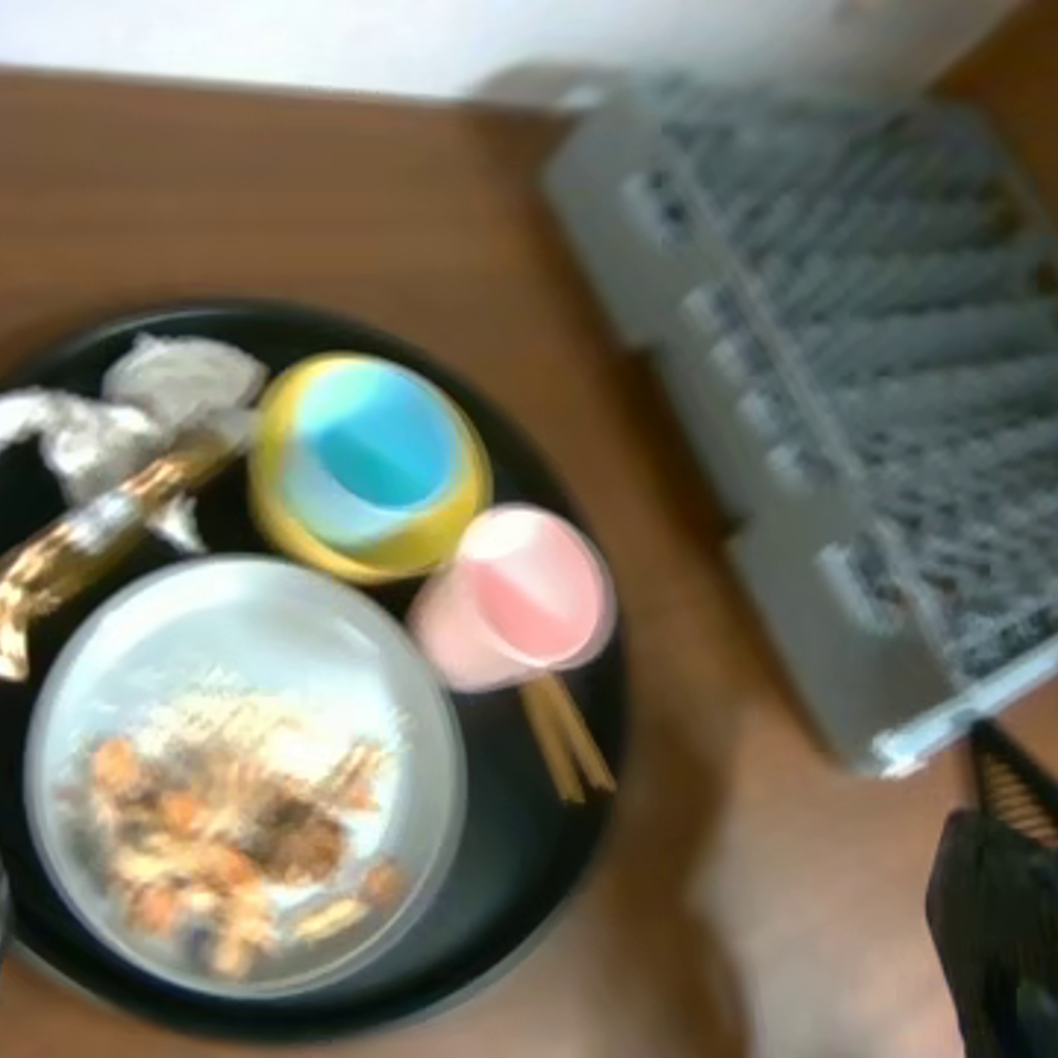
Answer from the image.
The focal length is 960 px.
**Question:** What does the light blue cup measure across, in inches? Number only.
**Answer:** 3.1

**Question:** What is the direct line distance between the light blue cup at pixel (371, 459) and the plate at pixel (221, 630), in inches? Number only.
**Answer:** 4.1

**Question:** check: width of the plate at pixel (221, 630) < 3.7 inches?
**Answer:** no

